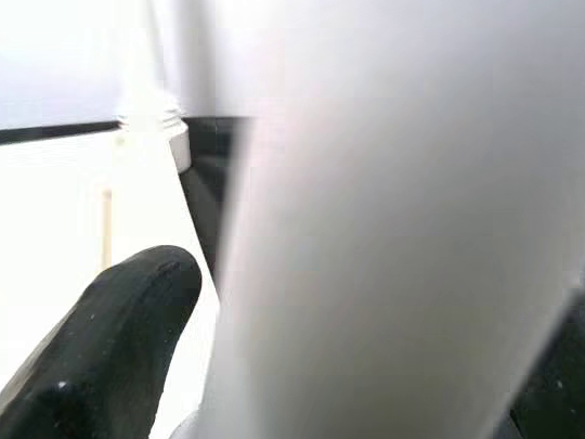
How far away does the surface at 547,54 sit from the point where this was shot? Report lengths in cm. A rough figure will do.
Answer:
9 cm
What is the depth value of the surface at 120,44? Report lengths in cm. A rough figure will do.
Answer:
40 cm
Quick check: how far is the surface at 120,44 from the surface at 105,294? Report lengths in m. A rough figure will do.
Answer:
0.39 m
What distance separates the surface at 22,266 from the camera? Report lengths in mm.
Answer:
218 mm
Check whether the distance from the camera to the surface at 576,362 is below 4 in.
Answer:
yes
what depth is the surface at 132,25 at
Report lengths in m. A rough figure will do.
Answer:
0.39 m
